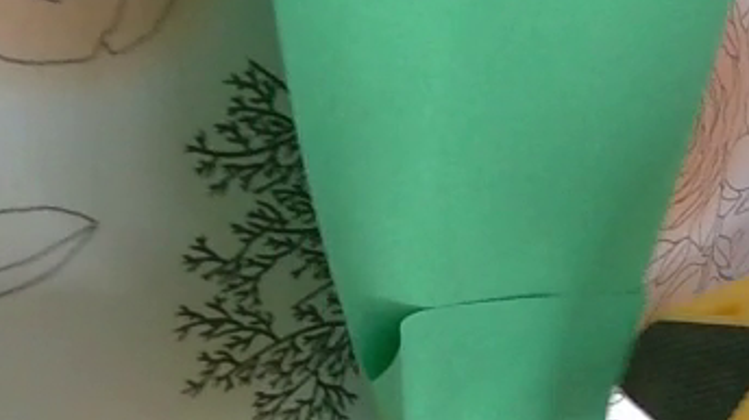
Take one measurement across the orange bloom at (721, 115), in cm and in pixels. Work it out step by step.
Real span ≈ 3.5 cm
Edges: (689, 222), (748, 31)
Span in the image = √((748 − 689)² + (222 − 31)²) = 200 px
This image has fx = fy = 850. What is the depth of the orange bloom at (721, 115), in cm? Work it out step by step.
Depth = focal length × real span ÷ span in the image = 850 × 3.5 ÷ 200 = 14.9 cm
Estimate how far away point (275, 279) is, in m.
0.095
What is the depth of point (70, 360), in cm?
8.1
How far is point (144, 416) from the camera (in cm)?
8.8
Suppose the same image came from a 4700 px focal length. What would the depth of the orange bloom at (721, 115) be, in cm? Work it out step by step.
Depth = focal length × real span ÷ span in the image = 4700 × 3.5 ÷ 200 = 82.2 cm
